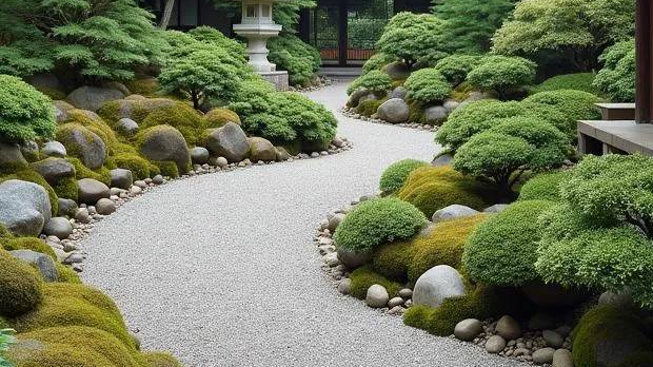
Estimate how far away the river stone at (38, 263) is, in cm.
510.2
